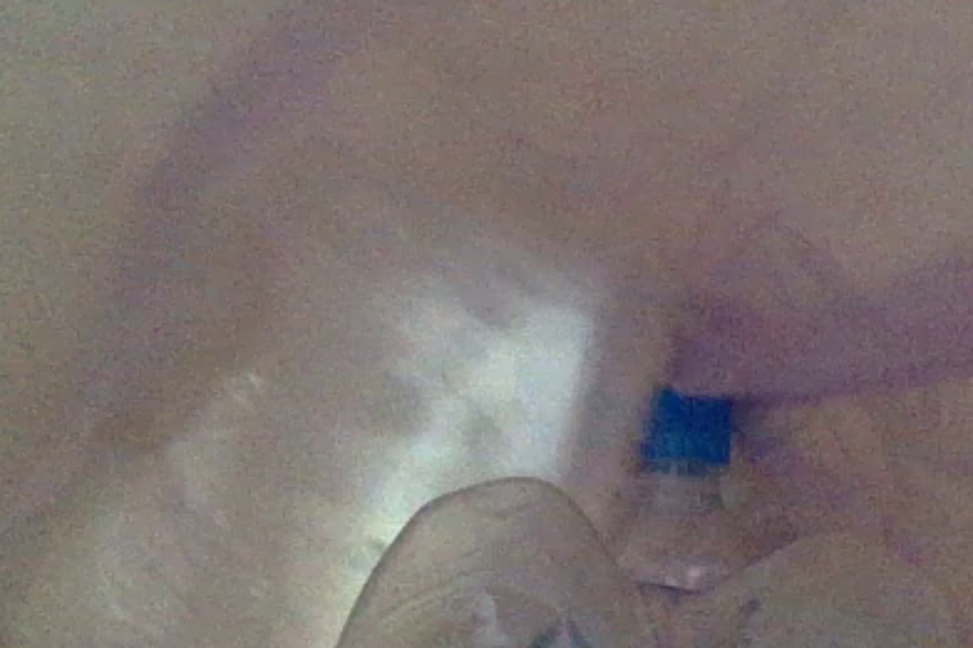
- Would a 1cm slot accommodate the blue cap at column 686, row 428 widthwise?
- No.
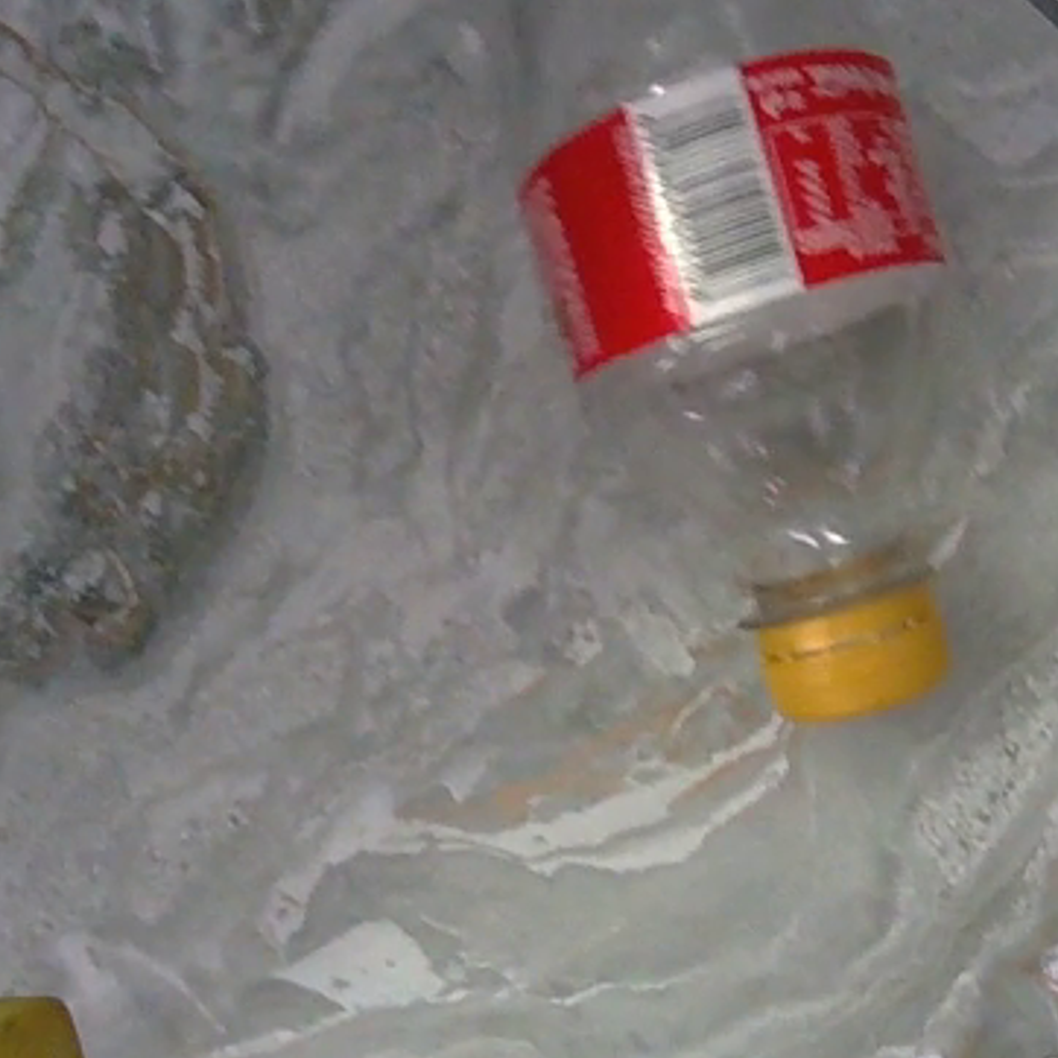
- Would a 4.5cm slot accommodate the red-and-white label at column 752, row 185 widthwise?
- Yes.
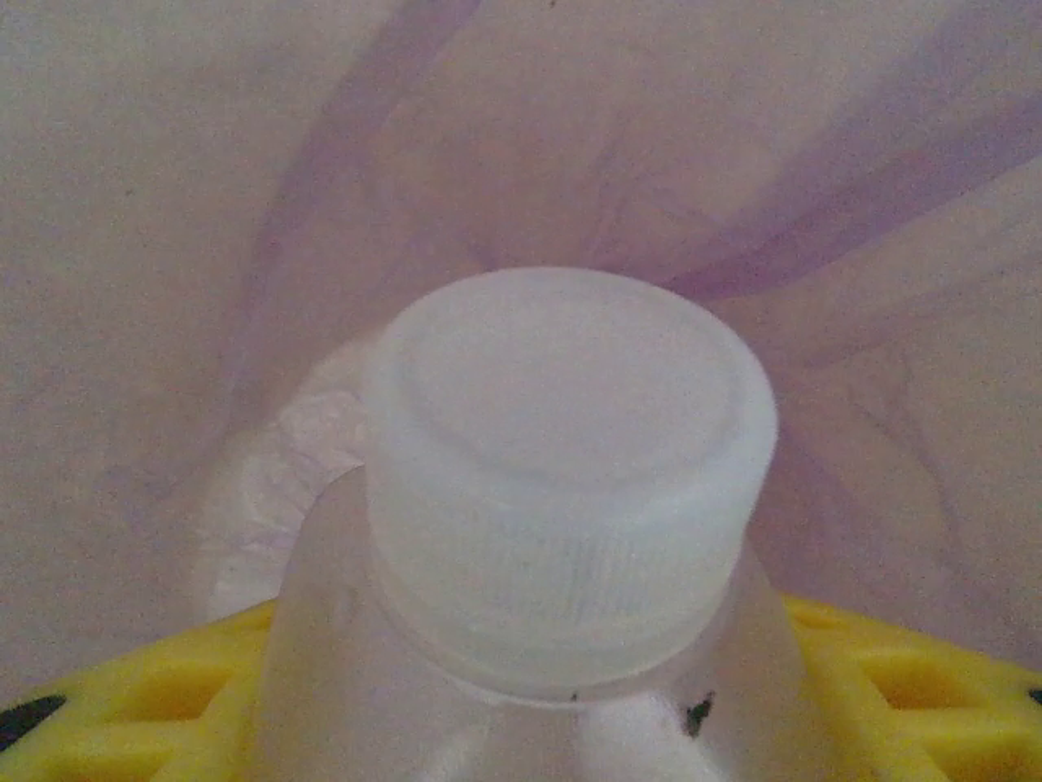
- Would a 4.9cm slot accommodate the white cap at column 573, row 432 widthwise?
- Yes.
